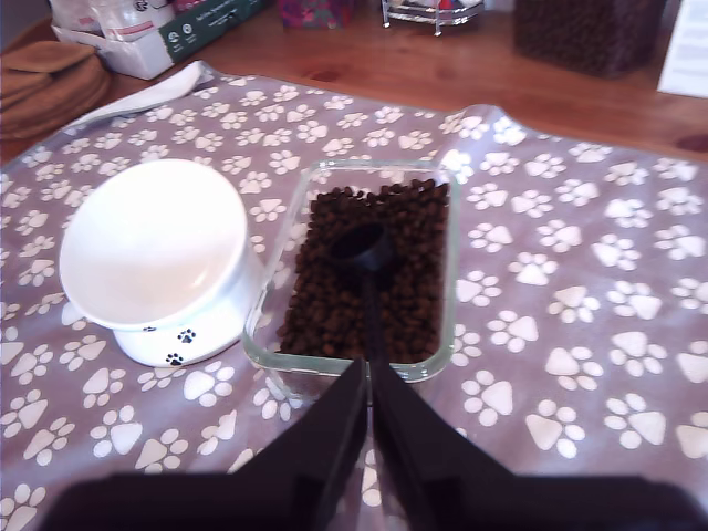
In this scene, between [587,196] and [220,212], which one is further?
[587,196]

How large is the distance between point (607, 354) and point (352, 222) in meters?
0.193

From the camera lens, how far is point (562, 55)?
0.552 metres

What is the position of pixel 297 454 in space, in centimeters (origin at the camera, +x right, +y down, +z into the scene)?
(-1.1, 3.1, 8.4)

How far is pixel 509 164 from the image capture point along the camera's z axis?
457mm

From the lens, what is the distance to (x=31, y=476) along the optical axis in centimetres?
31.5

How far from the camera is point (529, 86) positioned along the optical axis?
54.4 cm

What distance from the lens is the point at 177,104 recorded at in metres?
0.621

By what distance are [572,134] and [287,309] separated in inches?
12.96

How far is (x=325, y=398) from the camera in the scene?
10.5 cm

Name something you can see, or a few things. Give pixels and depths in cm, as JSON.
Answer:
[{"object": "spoon", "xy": [356, 249], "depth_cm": 34.5}]

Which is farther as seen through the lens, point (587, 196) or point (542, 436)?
point (587, 196)

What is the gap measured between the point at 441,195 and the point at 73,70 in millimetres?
577

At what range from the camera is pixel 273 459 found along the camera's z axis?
8.2 centimetres

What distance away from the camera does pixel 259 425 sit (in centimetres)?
30.6

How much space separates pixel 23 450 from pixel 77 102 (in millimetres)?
499

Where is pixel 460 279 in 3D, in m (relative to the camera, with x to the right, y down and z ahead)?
(0.074, 0.008, 0.375)

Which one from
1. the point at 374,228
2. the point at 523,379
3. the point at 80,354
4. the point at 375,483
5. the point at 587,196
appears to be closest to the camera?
the point at 375,483
